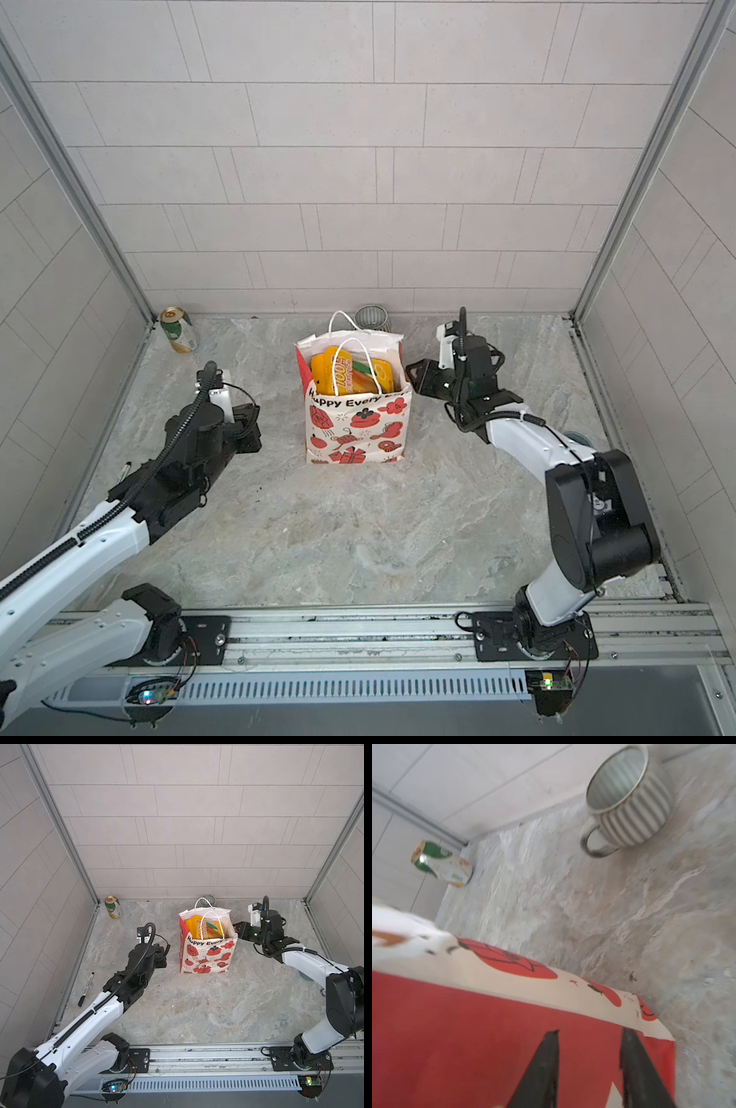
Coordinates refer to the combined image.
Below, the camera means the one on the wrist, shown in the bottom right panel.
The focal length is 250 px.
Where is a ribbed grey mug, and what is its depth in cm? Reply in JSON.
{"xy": [631, 804], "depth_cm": 26.8}
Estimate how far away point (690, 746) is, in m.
0.35
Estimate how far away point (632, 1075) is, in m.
0.07
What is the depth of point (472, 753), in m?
0.46
